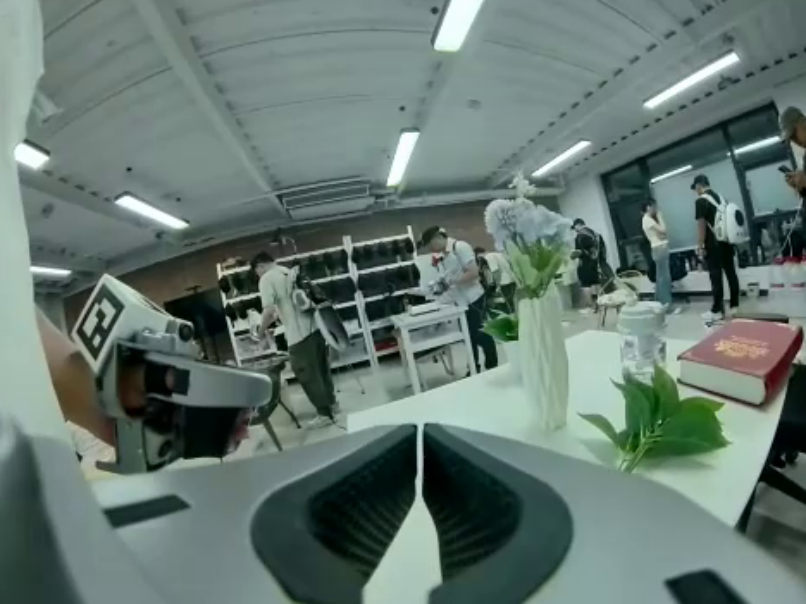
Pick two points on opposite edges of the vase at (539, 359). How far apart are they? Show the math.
Real size ≈ 6.7 cm
Edges: (522, 361), (567, 358)
Apparent size = sqrt((567 - 522)^2 + (361 - 358)^2) = 45 px
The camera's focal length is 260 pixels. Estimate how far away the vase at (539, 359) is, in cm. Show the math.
Distance from the camera = focal length * real size / apparent size = 260 * 6.7 / 45 = 38.7 cm
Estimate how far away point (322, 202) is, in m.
3.64
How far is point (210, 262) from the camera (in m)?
3.60
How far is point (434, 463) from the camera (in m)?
0.09
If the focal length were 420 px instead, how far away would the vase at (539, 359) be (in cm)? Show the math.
Distance from the camera = focal length * real size / apparent size = 420 * 6.7 / 45 = 62.5 cm
